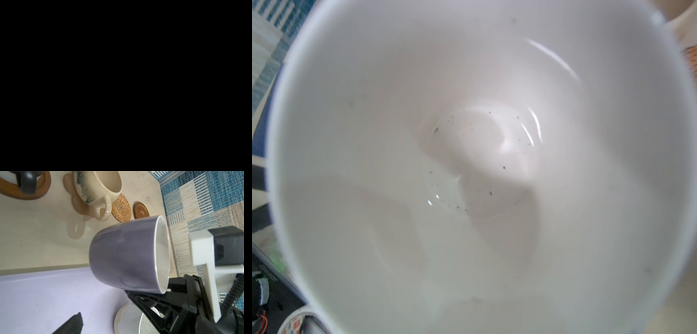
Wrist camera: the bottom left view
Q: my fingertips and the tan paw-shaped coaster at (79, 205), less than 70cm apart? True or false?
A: true
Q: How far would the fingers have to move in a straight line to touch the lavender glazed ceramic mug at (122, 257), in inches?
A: 2.3in
